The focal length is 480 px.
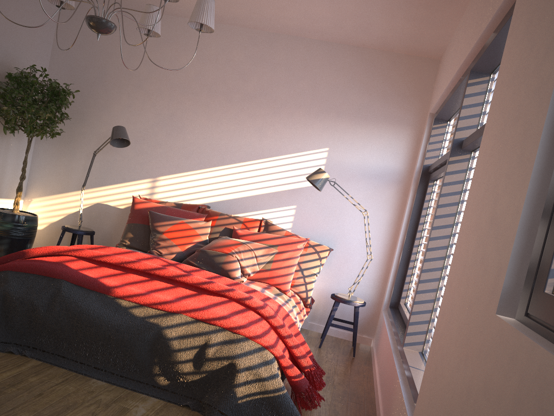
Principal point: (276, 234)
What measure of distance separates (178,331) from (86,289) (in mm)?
670

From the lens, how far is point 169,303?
2.87 metres

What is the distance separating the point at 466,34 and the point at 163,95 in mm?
3182

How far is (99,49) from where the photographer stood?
527 cm

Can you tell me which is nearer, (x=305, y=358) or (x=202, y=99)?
(x=305, y=358)

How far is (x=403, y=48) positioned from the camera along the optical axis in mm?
4591

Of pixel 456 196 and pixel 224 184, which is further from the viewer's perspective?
pixel 224 184

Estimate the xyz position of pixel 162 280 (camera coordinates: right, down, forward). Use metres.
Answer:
(-0.76, 0.30, 3.17)

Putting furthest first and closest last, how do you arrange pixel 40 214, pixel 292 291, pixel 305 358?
pixel 40 214, pixel 292 291, pixel 305 358

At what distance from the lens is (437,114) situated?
4.31 metres

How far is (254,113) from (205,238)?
1464 millimetres

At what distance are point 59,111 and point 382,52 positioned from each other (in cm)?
329

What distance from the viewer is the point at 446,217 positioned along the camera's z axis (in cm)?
306

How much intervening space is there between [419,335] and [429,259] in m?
0.49

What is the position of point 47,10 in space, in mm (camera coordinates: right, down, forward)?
(-2480, -2414, 5172)

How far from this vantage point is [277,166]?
498 cm

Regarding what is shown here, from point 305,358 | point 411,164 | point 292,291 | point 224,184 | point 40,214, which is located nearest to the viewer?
point 305,358

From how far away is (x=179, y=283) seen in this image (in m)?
3.18

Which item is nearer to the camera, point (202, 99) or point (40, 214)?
point (202, 99)

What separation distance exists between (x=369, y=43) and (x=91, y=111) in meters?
3.06

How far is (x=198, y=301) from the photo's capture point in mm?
2953

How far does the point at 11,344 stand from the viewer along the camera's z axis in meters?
2.90

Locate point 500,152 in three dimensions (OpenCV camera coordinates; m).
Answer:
(0.76, -0.28, 1.63)
